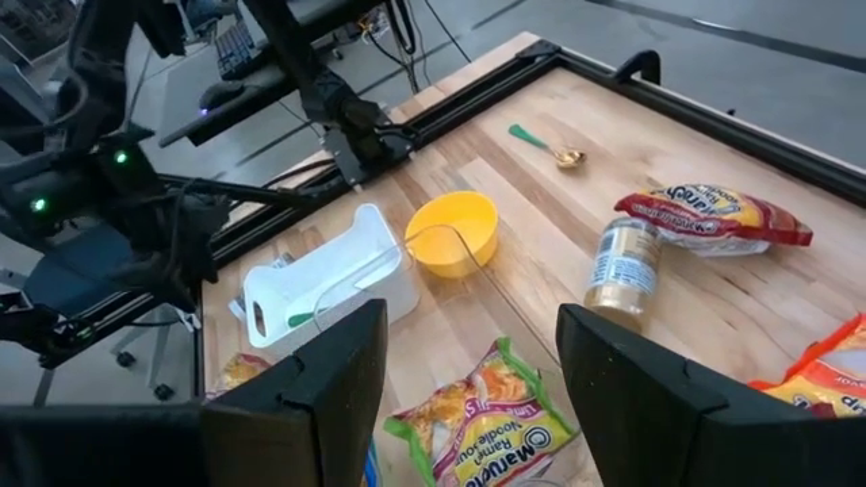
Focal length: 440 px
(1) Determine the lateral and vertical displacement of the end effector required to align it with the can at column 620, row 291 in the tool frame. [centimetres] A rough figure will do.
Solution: The alignment correction needed for the can at column 620, row 291 in gripper coordinates is 16 centimetres right and 12 centimetres down.
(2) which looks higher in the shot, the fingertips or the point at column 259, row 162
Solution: In the shot, the point at column 259, row 162 appears higher than the fingertips.
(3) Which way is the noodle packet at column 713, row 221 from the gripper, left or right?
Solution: Right, I think.
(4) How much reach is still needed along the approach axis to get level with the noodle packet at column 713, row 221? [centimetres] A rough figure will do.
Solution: Still 28 centimetres.
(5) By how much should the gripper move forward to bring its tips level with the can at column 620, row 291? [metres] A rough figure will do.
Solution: About 0.26 metres.
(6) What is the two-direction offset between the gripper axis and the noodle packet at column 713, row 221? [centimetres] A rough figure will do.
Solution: The gripper should go 24 centimetres right and 6 centimetres down.
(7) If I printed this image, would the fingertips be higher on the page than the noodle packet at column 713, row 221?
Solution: No.
